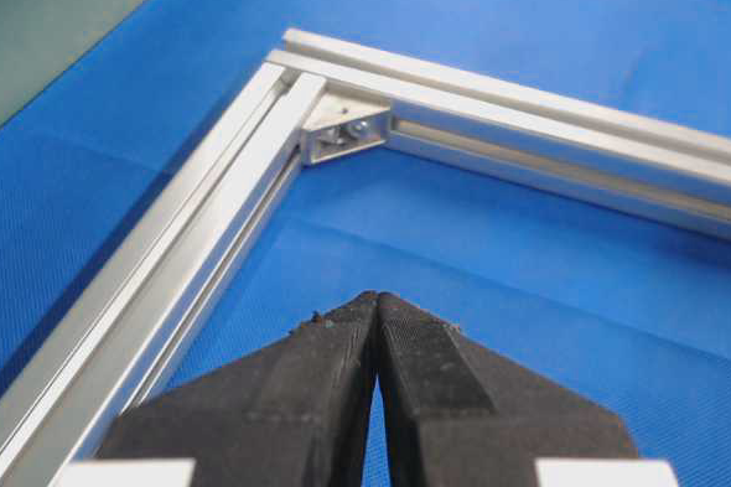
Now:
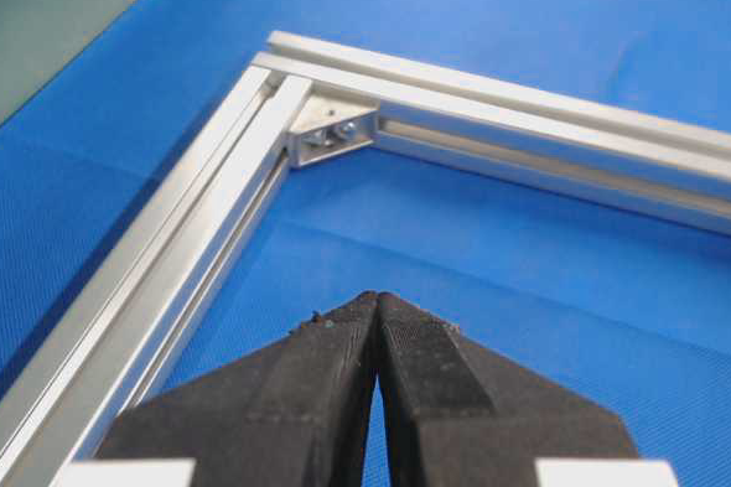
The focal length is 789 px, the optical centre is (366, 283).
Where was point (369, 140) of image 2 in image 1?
[381, 140]
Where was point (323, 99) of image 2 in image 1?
[337, 98]
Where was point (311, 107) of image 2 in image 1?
[325, 105]
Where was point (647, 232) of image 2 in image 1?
[656, 238]
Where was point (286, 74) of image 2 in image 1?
[300, 72]
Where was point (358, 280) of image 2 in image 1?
[366, 280]
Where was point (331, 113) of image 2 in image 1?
[344, 111]
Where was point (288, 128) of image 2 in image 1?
[301, 125]
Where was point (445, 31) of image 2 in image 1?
[458, 33]
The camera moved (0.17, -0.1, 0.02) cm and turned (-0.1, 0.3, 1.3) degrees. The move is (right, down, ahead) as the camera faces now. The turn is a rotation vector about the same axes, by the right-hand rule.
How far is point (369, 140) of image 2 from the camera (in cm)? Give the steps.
In image 1: (381, 140)
Lens distortion: small
Corrected for the turn = (381, 140) rotated by (0.1, -0.3, -1.3) degrees = (374, 138)
Shift in x = 374 − 369 = 5 px, too small to triangulate
Depth ≈ 34.0 cm
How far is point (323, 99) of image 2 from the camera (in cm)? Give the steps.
In image 1: (337, 98)
Lens distortion: small
Corrected for the turn = (337, 98) rotated by (0.1, -0.3, -1.3) degrees = (329, 97)
Shift in x = 329 − 323 = 6 px, too small to triangulate
Depth ≈ 33.3 cm
